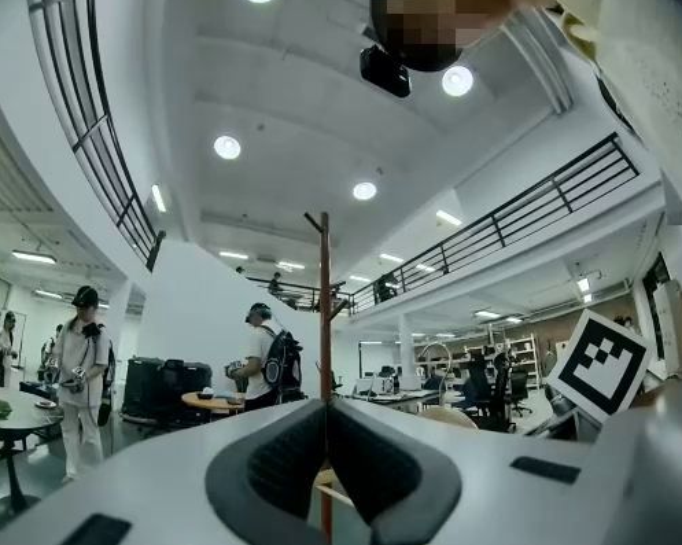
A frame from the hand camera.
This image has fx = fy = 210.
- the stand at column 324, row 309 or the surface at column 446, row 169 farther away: surface at column 446, row 169
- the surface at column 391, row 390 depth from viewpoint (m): 2.75
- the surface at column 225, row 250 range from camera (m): 8.54
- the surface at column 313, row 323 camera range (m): 5.69
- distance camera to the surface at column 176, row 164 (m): 4.42
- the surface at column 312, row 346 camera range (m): 5.32
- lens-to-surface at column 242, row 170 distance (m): 5.31
